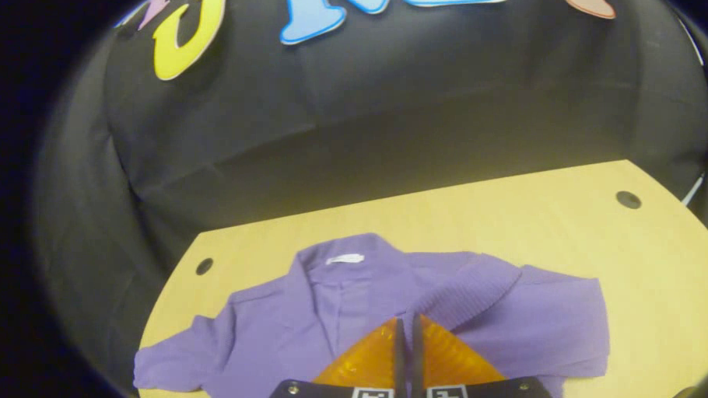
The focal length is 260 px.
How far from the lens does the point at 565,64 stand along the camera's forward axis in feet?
0.832

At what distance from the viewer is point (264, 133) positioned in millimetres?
445

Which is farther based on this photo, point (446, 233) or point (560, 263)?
point (446, 233)

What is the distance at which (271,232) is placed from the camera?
1.678 ft

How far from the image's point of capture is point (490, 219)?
34.1cm

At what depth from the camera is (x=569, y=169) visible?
372 millimetres

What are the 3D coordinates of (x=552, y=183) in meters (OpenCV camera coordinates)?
(0.362, -0.040, 0.358)

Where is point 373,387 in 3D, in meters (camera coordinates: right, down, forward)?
(0.002, 0.077, 0.067)

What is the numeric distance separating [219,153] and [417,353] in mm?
545

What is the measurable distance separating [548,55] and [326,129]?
16.44 inches

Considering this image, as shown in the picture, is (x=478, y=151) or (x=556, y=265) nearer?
(x=556, y=265)

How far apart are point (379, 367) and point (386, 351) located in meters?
0.015

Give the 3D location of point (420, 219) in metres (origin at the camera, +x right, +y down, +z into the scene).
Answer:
(0.108, 0.038, 0.398)

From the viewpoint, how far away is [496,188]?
404mm

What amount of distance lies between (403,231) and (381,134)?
18.7 centimetres

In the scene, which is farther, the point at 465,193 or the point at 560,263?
the point at 465,193

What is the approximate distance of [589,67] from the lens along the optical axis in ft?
0.776

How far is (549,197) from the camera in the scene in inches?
13.11

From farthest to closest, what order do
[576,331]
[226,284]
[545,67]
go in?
[226,284] > [545,67] > [576,331]

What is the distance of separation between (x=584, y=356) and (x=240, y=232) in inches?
25.58

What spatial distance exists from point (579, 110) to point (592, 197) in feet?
0.630

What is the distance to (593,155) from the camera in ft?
1.124

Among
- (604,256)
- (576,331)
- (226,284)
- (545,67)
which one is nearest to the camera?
(576,331)
